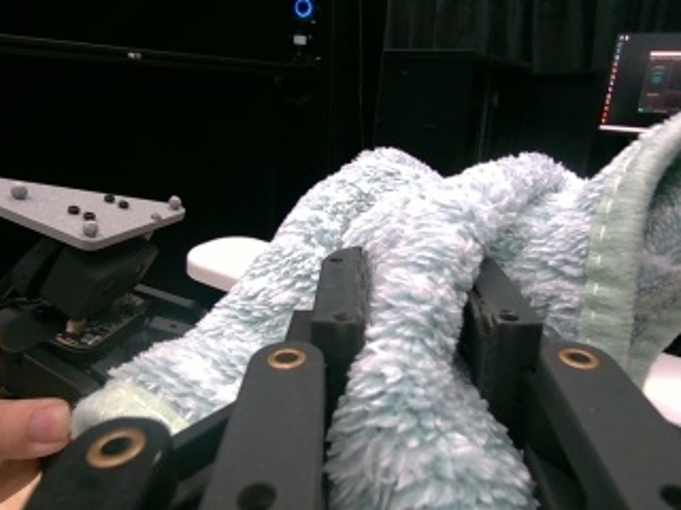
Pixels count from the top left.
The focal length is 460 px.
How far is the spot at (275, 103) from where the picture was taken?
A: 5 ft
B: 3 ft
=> A
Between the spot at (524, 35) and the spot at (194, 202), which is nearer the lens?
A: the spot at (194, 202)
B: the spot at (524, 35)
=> A
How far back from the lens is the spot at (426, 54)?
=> 5 ft
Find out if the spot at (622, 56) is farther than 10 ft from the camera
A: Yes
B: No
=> B
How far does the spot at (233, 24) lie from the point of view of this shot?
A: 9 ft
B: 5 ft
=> B
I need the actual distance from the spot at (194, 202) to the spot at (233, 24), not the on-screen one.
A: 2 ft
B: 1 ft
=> A
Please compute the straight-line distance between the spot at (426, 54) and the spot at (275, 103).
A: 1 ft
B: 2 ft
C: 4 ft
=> B
